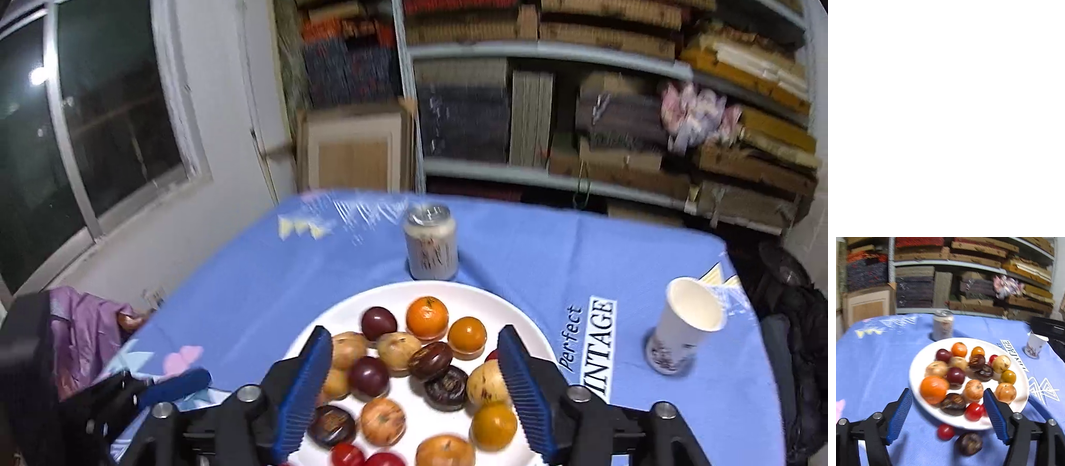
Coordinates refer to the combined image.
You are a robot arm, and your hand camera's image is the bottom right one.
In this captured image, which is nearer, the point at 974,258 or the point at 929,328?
the point at 929,328

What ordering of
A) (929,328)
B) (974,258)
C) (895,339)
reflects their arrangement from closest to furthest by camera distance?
1. (895,339)
2. (929,328)
3. (974,258)

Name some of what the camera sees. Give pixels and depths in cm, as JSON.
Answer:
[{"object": "paper cup", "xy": [1034, 346], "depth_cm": 35.4}, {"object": "dark brown fruit", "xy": [969, 443], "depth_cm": 14.8}, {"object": "red tomato", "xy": [945, 431], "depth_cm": 16.4}, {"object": "white plate", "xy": [1021, 385], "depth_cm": 24.6}]

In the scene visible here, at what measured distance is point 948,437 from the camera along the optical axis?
0.531 feet

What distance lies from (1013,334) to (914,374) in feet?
1.445

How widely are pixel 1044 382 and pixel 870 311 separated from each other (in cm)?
141.8

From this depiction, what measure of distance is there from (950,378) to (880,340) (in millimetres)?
286

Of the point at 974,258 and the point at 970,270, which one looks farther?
the point at 970,270

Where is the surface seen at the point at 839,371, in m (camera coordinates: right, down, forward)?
(-0.302, 0.049, 0.250)

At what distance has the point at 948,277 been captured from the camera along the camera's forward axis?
1137 mm

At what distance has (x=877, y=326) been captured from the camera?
450 millimetres

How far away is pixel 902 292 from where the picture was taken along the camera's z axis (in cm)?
116.1

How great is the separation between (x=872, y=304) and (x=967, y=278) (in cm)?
98.7

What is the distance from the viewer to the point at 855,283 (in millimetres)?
1014

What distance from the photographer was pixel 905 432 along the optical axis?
173 millimetres

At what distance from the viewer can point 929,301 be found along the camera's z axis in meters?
1.263

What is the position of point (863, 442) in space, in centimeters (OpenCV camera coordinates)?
(-14.7, 15.2, 13.7)

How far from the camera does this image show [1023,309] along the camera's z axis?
125.1 centimetres
